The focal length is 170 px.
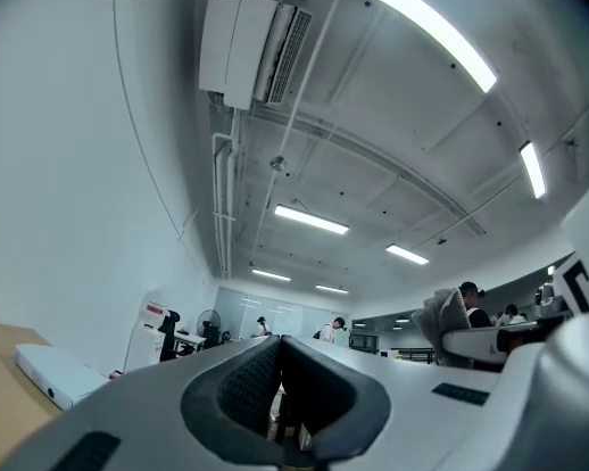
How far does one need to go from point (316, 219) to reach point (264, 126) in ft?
5.507

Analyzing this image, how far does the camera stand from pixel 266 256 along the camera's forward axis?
6101 mm

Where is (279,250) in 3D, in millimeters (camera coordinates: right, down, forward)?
(-520, 524, 5845)

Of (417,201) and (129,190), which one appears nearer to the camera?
(129,190)

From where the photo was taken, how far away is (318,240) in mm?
4961

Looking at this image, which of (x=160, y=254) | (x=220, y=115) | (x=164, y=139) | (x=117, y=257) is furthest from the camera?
(x=220, y=115)

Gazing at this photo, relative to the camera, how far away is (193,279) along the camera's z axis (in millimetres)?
3328

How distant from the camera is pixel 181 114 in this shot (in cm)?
151.2

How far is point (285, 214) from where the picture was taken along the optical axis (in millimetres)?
2773

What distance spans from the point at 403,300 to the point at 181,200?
613.4cm

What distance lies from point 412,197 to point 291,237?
10.477 feet

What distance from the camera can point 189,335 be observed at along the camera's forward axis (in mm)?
2706

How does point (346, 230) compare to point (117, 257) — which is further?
point (346, 230)

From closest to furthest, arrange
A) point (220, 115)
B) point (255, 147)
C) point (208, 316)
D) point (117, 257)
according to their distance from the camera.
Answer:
1. point (117, 257)
2. point (220, 115)
3. point (255, 147)
4. point (208, 316)

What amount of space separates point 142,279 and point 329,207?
3540 millimetres

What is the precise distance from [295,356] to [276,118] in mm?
2597

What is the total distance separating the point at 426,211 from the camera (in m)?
3.211

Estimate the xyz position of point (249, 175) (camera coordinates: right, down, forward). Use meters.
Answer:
(-0.885, -1.214, 3.323)

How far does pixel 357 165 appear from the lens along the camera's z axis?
2.795m

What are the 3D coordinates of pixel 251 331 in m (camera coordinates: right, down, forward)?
(-1.305, 3.024, 4.834)

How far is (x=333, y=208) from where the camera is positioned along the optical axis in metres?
3.786

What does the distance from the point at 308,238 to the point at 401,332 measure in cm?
501.4

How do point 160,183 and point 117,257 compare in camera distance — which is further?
point 160,183
